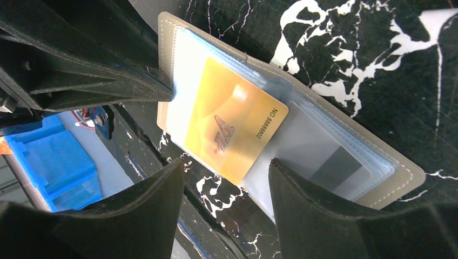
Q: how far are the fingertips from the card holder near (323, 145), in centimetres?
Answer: My estimate: 6 cm.
